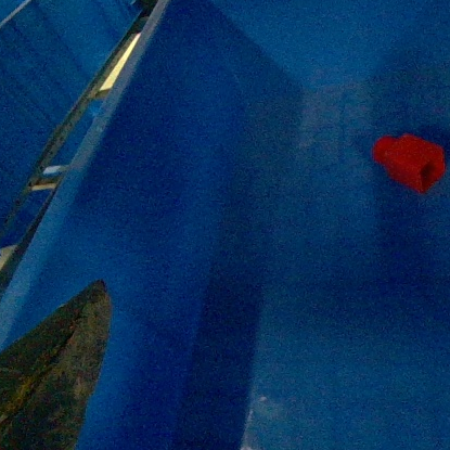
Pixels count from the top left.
### Need the red block's length. In centimeters, please. A rough figure will do. Spell it out.
seven centimetres

### the red block, width
In centimeters, please. A rough figure will do. Spell it out.
four centimetres

### Please tell me the depth of the red block as seen from the camera. In centimeters, please. A rough figure will do. Spell it out.
thirty-six centimetres

